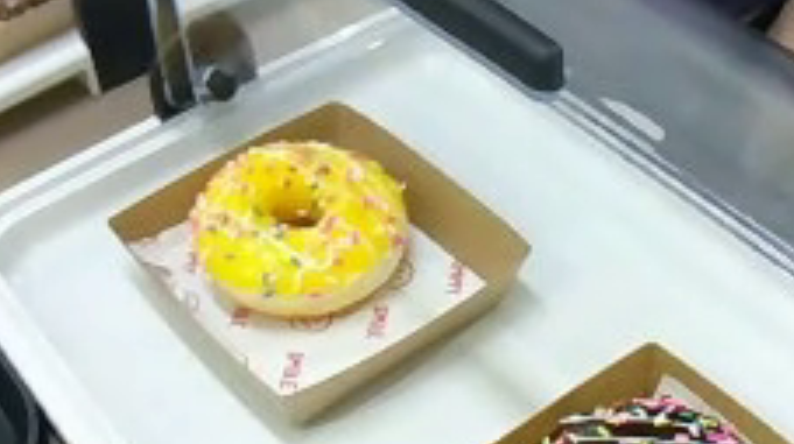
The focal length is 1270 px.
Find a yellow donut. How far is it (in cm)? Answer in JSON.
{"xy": [302, 218], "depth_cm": 53.2}
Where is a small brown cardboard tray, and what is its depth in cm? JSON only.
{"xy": [466, 253], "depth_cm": 53.2}
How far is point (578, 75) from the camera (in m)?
0.347
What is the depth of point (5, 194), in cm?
61.0
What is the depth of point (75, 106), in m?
0.653
